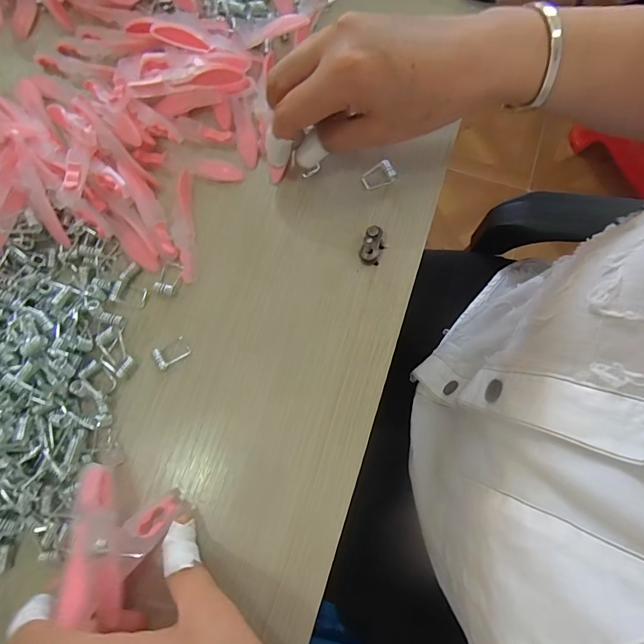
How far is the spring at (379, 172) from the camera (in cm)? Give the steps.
Edge pixels: (363, 185), (394, 167)
True span ≈ 2.5 cm
Span in pixels = √((394 − 363)² + (185 − 167)²) = 36 px
Focal length ≈ 400 px
Depth = focal length × true span / span in pixels = 400 × 2.5 / 36 = 27.8 cm
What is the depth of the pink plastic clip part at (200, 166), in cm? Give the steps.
Edge pixels: (167, 156), (244, 177)
True span ≈ 5.6 cm
Span in pixels = √((244 − 167)² + (177 − 156)²) = 80 px
Depth = focal length × true span / span in pixels = 400 × 5.6 / 80 = 28.0 cm
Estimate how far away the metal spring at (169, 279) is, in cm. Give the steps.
Edge pixels: (179, 262), (162, 295)
True span ≈ 2.5 cm
Span in pixels = √((179 − 162)² + (295 − 262)²) = 37 px
Depth = focal length × true span / span in pixels = 400 × 2.5 / 37 = 27.0 cm
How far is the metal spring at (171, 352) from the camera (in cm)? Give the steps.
Edge pixels: (154, 363), (188, 343)
True span ≈ 2.5 cm
Span in pixels = √((188 − 154)² + (363 − 343)²) = 39 px
Depth = focal length × true span / span in pixels = 400 × 2.5 / 39 = 25.6 cm
